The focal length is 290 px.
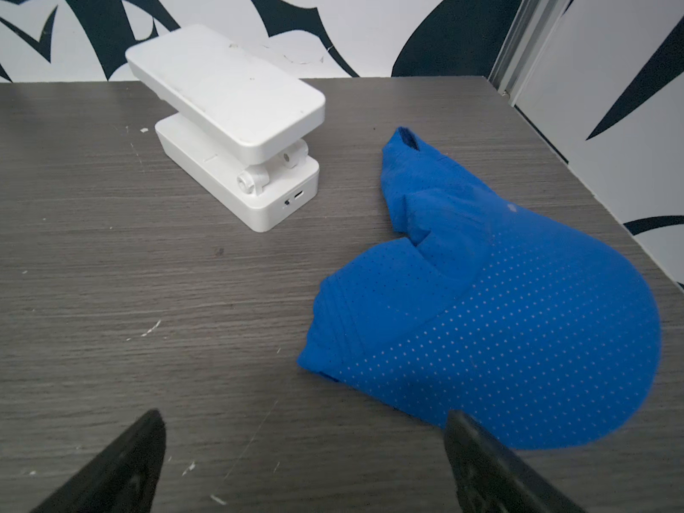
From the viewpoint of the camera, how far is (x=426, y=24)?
37.7 cm

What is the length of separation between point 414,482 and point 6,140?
16.61 inches

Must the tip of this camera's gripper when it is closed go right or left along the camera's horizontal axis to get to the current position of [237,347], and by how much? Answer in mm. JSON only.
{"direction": "left", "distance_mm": 46}

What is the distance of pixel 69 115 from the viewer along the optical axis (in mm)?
273

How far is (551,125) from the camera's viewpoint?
38.6 cm

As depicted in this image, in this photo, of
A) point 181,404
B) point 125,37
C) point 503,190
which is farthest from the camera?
point 125,37

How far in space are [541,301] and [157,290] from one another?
20.9cm

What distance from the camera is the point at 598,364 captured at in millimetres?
142

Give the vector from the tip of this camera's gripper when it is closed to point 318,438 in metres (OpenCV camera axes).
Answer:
(0.001, 0.029, 0.040)

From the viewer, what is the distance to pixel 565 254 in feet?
0.54

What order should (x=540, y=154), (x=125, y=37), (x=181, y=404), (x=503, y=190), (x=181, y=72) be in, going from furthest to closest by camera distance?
1. (x=125, y=37)
2. (x=540, y=154)
3. (x=503, y=190)
4. (x=181, y=72)
5. (x=181, y=404)

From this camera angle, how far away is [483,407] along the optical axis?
13.7 cm

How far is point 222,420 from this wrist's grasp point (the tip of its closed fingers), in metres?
0.06

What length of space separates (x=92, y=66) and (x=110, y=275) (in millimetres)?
347

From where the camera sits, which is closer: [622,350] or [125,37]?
[622,350]

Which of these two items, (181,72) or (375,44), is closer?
(181,72)

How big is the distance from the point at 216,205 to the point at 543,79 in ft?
1.40

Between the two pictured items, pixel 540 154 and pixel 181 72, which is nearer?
pixel 181 72

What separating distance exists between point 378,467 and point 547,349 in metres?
0.09

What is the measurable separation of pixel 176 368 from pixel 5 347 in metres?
0.10

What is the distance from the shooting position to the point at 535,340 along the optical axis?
141 millimetres

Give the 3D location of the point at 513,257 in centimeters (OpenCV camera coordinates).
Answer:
(8.3, 0.0, 15.3)

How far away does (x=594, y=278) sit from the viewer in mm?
159

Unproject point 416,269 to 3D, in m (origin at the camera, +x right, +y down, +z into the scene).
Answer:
(0.033, 0.006, 0.138)

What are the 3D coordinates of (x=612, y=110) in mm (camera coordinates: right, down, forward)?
(262, -134, 318)

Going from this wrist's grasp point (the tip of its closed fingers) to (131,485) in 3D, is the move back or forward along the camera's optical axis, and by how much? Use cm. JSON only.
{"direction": "back", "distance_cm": 2.3}

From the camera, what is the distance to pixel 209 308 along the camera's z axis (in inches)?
6.45
